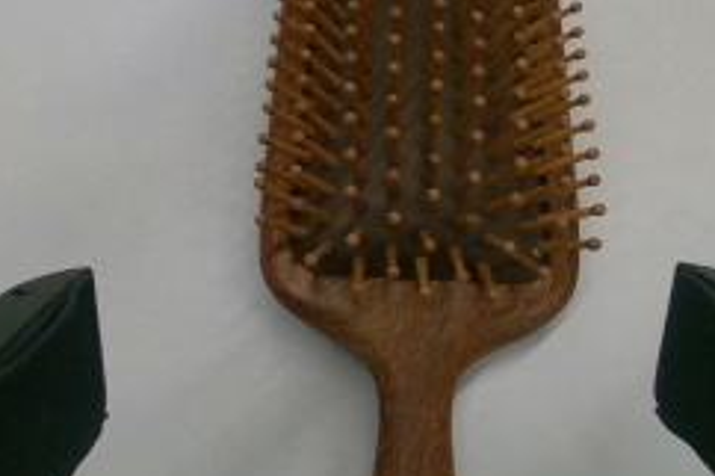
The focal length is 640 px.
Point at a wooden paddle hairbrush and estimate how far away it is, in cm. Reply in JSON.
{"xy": [421, 199], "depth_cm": 15.8}
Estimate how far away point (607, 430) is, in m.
0.16
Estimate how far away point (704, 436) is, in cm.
8.7
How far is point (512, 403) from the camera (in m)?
0.16
